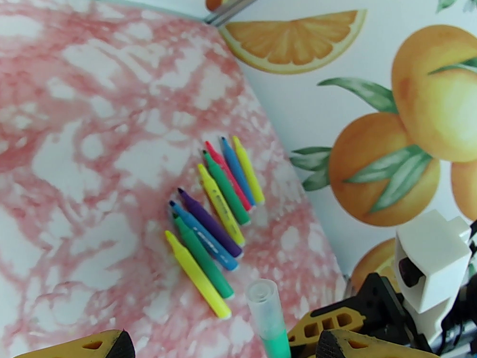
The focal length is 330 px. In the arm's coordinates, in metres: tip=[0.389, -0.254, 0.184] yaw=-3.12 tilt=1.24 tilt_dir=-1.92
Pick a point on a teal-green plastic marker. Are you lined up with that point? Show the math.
Teal-green plastic marker: pixel (205, 262)
Going straight down, the gripper lands at: (34, 344)
Offset right in the image ≈ 0.172 m
Offset up in the image ≈ 0.121 m
Image right, in the arm's axes = (cos(yaw), sin(yaw)) = (cos(-3.12), sin(-3.12)) = (-1.000, -0.022)
Image up, in the arm's axes = (-sin(yaw), cos(yaw)) = (0.022, -1.000)
Move = offset right × image right + offset up × image up = 0.172 × (-1.000, -0.022) + 0.121 × (0.022, -1.000) = (-0.169, -0.125) m
Goal = tip + move = (0.389, -0.254) + (-0.169, -0.125) = (0.220, -0.379) m
Length of the move = √((-0.169)² + (-0.125)²) = 0.210 m
Lined up (within 0.02 m)? 0.210 ≥ 0.02, so no
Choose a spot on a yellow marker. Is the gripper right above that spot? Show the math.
Yellow marker: pixel (184, 257)
Going straight down, the gripper lands at: (34, 344)
Offset right in the image ≈ 0.141 m
Offset up in the image ≈ 0.118 m
Image right, in the arm's axes = (cos(yaw), sin(yaw)) = (cos(-3.12), sin(-3.12)) = (-1.000, -0.022)
Image up, in the arm's axes = (-sin(yaw), cos(yaw)) = (0.022, -1.000)
Move = offset right × image right + offset up × image up = 0.141 × (-1.000, -0.022) + 0.118 × (0.022, -1.000) = (-0.138, -0.121) m
Goal = tip + move = (0.389, -0.254) + (-0.138, -0.121) = (0.251, -0.375) m
Length of the move = √((-0.138)² + (-0.121)²) = 0.184 m
Lined up (within 0.02 m)? 0.184 ≥ 0.02, so no
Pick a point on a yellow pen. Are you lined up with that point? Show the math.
Yellow pen: pixel (211, 189)
Going straight down, the gripper lands at: (34, 344)
Offset right in the image ≈ 0.182 m
Offset up in the image ≈ 0.225 m
Image right, in the arm's axes = (cos(yaw), sin(yaw)) = (cos(-3.12), sin(-3.12)) = (-1.000, -0.022)
Image up, in the arm's axes = (-sin(yaw), cos(yaw)) = (0.022, -1.000)
Move = offset right × image right + offset up × image up = 0.182 × (-1.000, -0.022) + 0.225 × (0.022, -1.000) = (-0.177, -0.229) m
Goal = tip + move = (0.389, -0.254) + (-0.177, -0.229) = (0.212, -0.483) m
Length of the move = √((-0.177)² + (-0.229)²) = 0.289 m
Lined up (within 0.02 m)? 0.289 ≥ 0.02, so no
